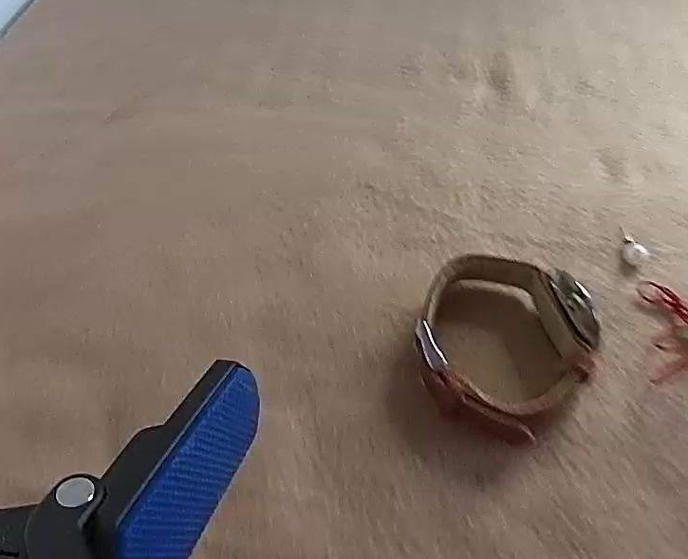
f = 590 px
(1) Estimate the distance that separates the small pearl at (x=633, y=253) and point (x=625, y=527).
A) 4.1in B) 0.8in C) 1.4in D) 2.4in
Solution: A)
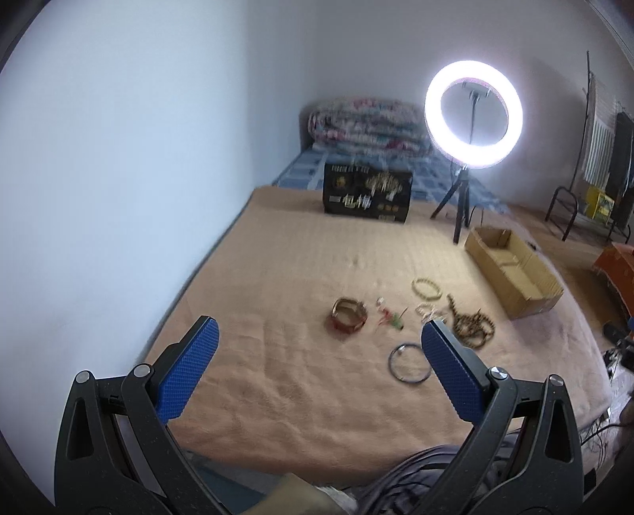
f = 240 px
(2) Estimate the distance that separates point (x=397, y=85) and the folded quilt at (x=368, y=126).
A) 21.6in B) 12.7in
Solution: A)
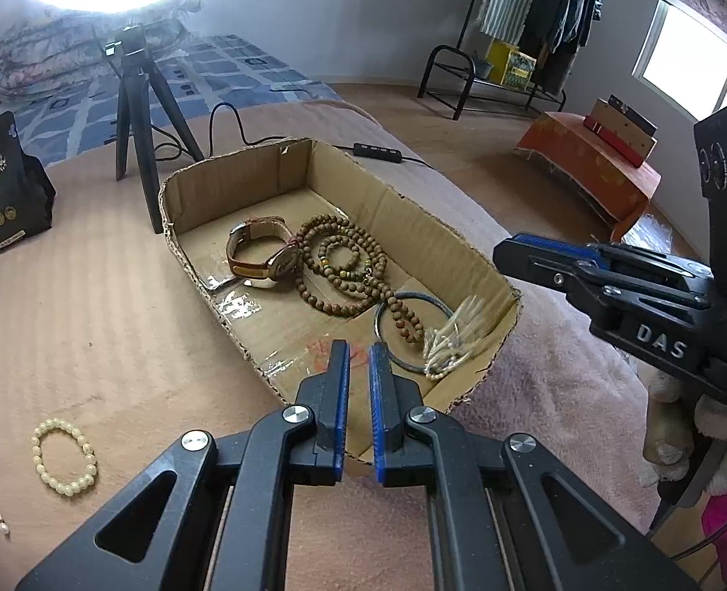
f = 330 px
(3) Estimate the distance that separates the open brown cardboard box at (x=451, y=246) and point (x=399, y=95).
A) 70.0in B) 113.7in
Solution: A)
